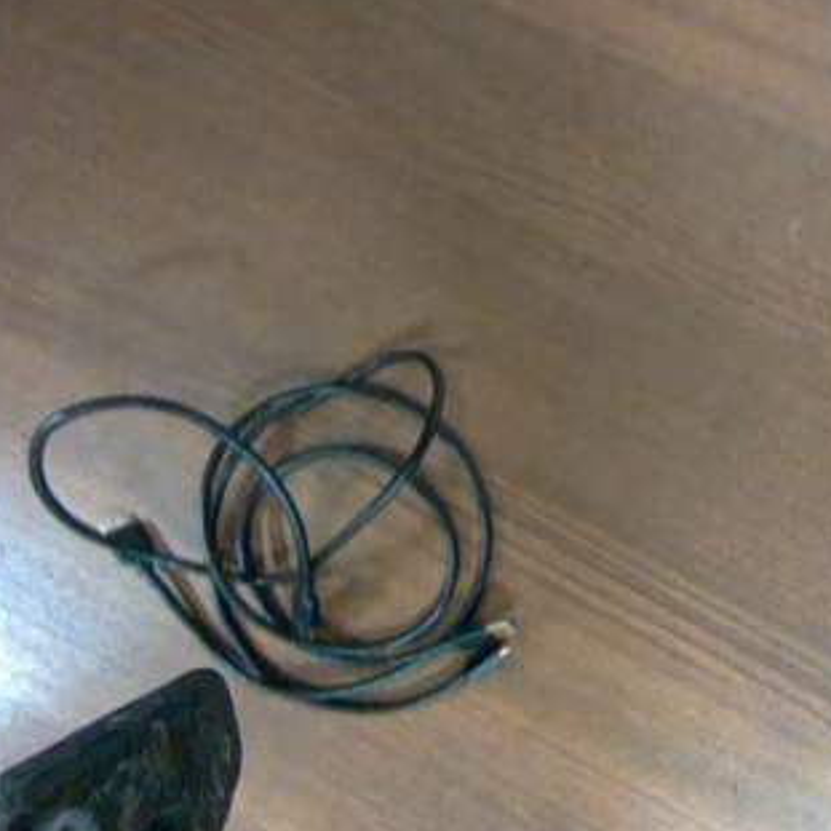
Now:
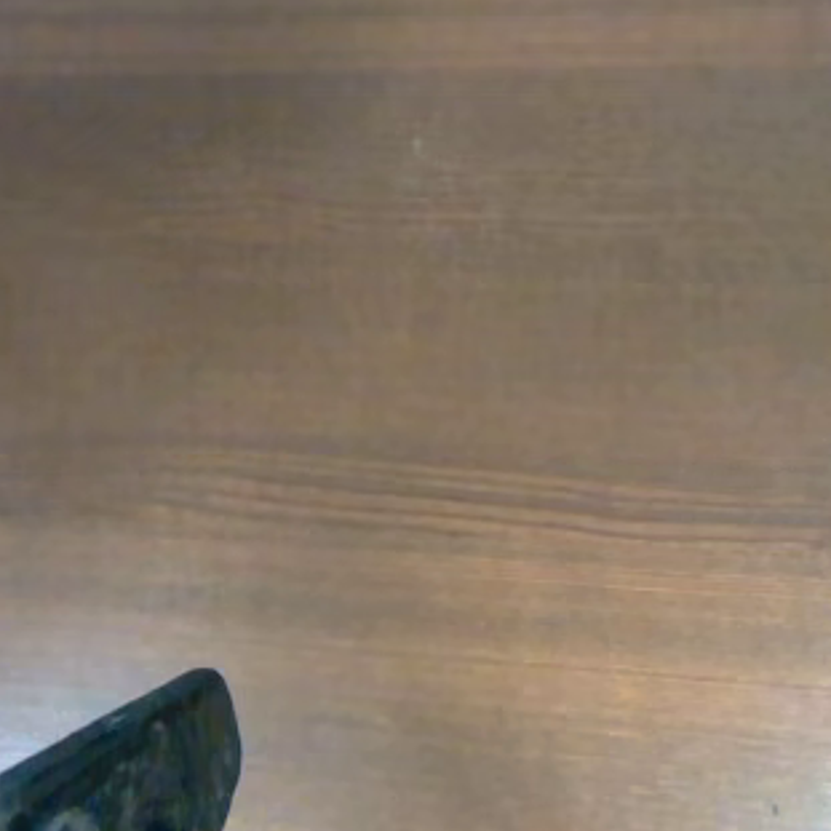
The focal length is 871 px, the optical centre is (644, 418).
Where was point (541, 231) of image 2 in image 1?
out of view
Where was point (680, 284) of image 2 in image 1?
out of view
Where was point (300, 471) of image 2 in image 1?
[538, 517]
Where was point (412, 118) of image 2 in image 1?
[800, 195]
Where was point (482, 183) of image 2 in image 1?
out of view
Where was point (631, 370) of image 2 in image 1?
out of view
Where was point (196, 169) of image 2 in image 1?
[549, 146]
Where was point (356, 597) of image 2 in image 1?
[546, 675]
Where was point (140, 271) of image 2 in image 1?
[449, 229]
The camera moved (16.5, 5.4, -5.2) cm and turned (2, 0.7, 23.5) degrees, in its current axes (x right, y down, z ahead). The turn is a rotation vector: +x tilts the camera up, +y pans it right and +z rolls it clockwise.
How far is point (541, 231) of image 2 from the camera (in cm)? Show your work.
In image 1: out of view, so can't triangulate
Estimated depth ≈ 50.3 cm
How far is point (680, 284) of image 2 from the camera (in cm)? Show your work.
In image 1: out of view, so can't triangulate
Estimated depth ≈ 49.2 cm
